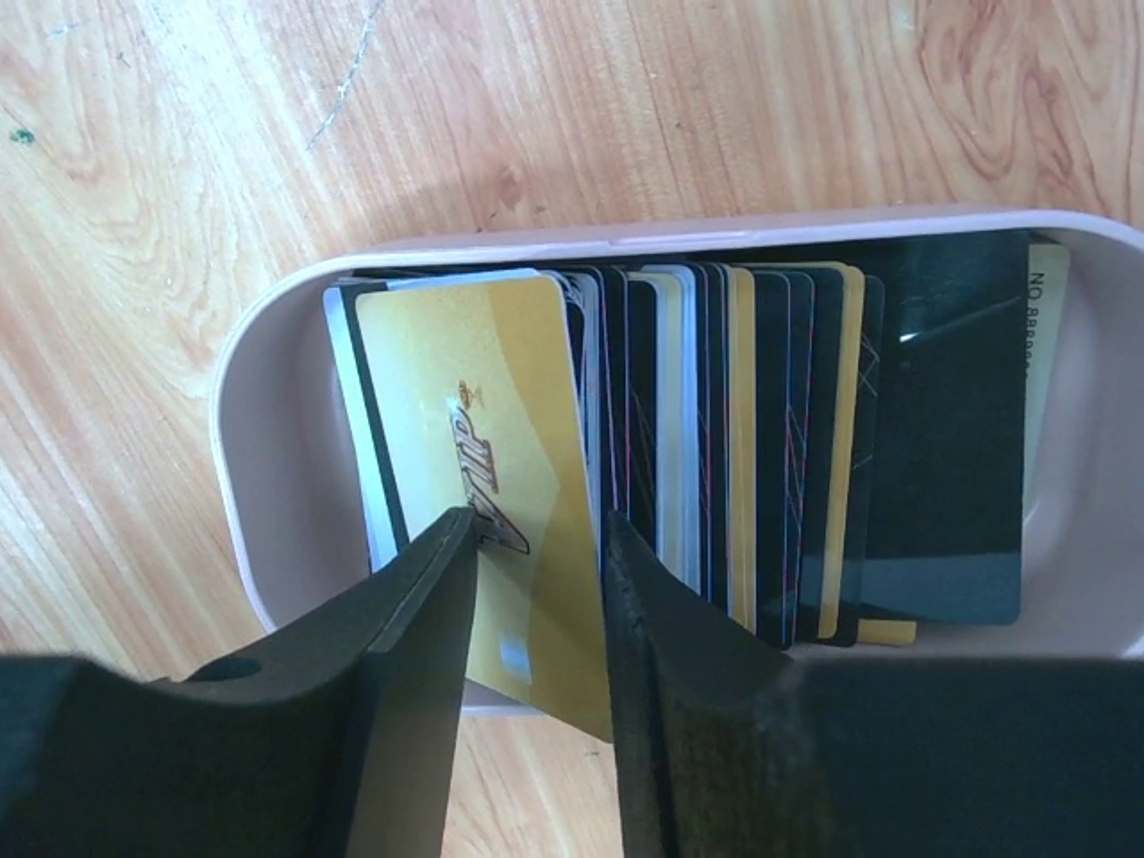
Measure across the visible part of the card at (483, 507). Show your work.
True span ≈ 7.8 cm
Edge pixels: (454, 286), (508, 695)
Span in pixels = √((508 - 454)² + (695 - 286)²) = 413 px
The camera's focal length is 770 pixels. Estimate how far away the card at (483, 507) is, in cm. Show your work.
Distance from the camera = focal length · true span / span in pixels = 770 · 7.8 / 413 = 14.5 cm
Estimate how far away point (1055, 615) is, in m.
0.166
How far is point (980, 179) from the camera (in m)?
0.165
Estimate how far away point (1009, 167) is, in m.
0.164
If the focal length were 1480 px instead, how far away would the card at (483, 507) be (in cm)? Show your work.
Distance from the camera = focal length · true span / span in pixels = 1480 · 7.8 / 413 = 28.0 cm
